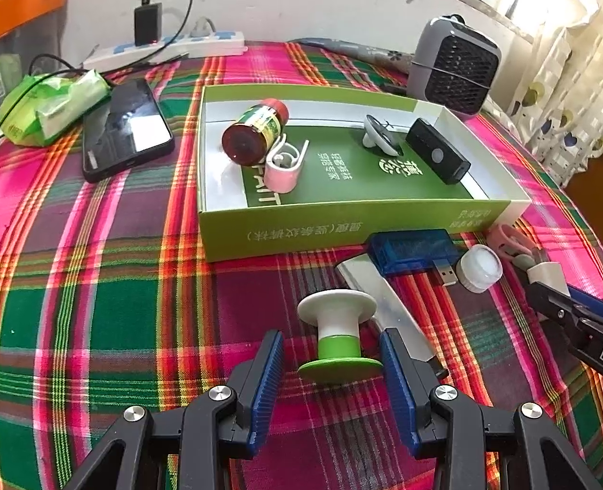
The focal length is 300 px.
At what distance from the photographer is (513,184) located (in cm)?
19.6

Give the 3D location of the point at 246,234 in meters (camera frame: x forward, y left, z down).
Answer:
(0.133, 0.025, -0.005)

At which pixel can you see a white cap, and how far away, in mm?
[478,267], 150 mm

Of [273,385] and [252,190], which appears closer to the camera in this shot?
[273,385]

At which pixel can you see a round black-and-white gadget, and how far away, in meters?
(380,134), 0.213 meters

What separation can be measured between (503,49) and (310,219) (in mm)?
739

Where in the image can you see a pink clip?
(282, 165)

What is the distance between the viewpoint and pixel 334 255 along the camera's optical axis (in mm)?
159

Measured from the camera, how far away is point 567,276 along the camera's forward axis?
0.613 ft

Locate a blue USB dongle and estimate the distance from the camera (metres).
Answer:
(410,250), 0.152 metres

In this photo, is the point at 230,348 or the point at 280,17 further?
the point at 280,17

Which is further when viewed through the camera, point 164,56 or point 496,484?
point 164,56

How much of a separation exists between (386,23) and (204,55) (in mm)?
351

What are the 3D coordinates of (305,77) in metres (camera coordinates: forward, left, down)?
(0.328, 0.000, -0.211)

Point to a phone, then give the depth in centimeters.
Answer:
[124,128], 19.7 centimeters

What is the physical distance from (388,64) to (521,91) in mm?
343

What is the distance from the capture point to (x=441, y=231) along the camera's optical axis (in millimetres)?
165

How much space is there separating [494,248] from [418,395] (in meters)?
0.160

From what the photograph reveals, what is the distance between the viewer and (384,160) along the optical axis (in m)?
0.225

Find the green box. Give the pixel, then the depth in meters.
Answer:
(345, 232), 0.151 meters

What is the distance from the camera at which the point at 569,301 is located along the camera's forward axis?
12.1 centimetres

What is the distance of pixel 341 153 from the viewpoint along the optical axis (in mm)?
219

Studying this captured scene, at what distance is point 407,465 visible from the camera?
94 millimetres
